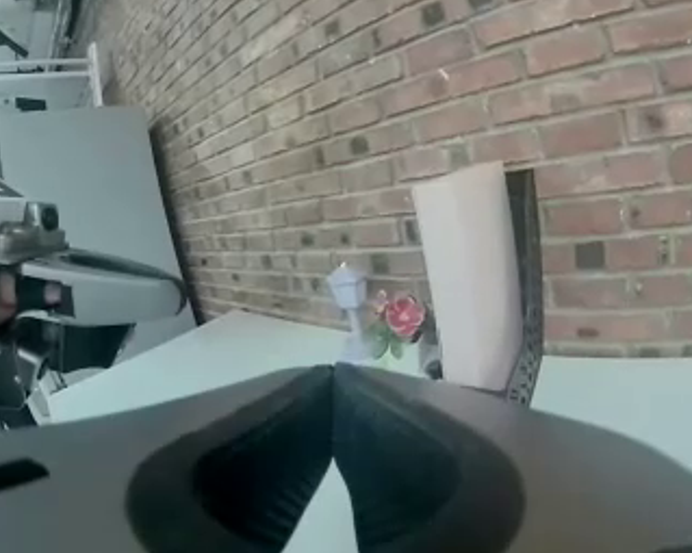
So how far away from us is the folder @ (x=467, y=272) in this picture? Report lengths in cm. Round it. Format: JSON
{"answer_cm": 29}
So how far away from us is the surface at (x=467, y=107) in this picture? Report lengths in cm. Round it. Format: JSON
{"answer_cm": 44}
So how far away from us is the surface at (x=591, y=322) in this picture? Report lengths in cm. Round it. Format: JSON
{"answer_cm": 46}
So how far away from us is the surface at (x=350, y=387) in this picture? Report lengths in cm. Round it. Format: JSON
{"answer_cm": 10}
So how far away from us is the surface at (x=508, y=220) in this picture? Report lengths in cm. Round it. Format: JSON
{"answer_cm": 40}
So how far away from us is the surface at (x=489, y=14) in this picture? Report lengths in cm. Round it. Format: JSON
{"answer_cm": 36}
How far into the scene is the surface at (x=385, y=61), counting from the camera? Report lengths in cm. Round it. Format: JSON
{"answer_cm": 48}
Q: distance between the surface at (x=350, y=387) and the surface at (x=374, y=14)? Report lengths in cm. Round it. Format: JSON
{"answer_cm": 60}
